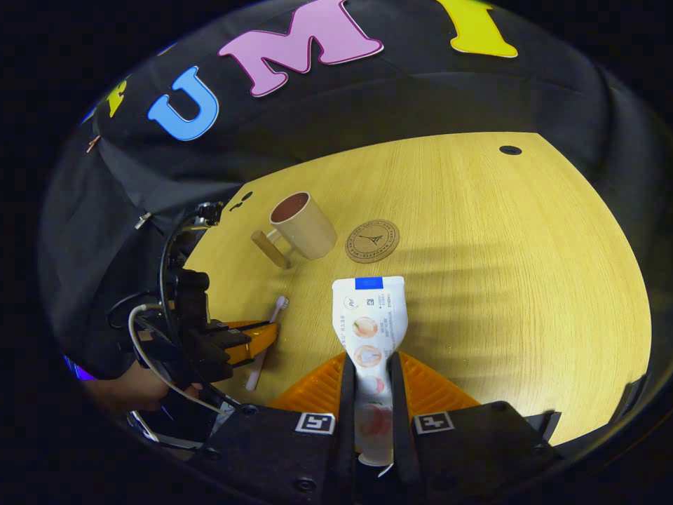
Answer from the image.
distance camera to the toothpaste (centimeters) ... 13.1
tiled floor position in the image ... No tiled floor visible
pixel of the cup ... (303,224)
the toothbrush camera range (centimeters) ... 29.2
